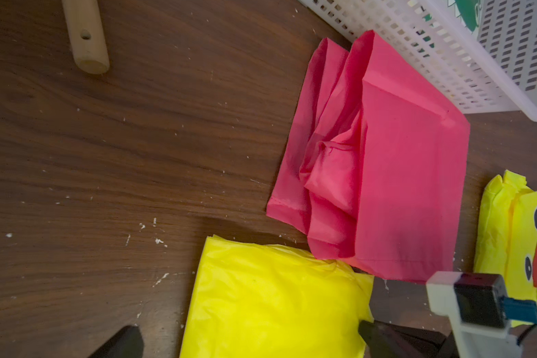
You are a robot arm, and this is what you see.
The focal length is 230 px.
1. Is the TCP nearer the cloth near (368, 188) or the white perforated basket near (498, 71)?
The cloth.
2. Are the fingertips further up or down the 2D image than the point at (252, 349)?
Up.
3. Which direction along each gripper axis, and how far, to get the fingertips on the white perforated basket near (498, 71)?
0.234 m to the right; 0.090 m up; 0.190 m forward.
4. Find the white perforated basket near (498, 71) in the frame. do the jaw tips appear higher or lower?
Lower.
